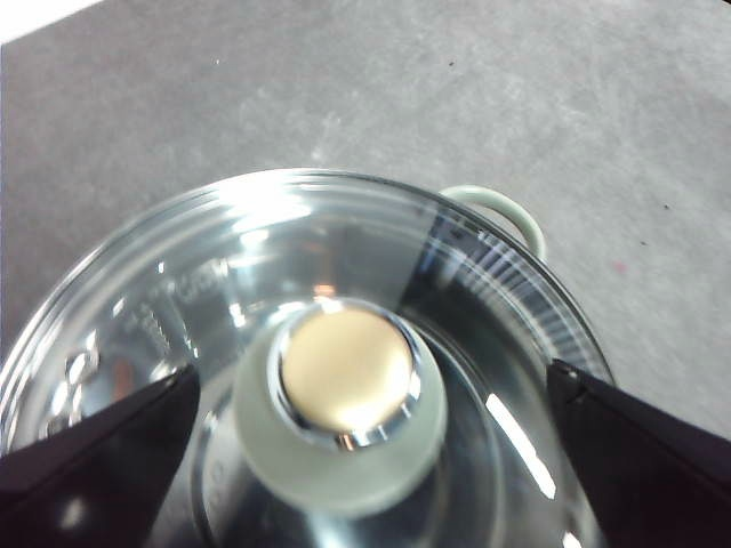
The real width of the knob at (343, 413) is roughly 6.9 cm.
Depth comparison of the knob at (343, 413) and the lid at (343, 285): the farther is the lid.
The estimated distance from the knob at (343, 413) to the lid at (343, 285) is 14.0 cm.
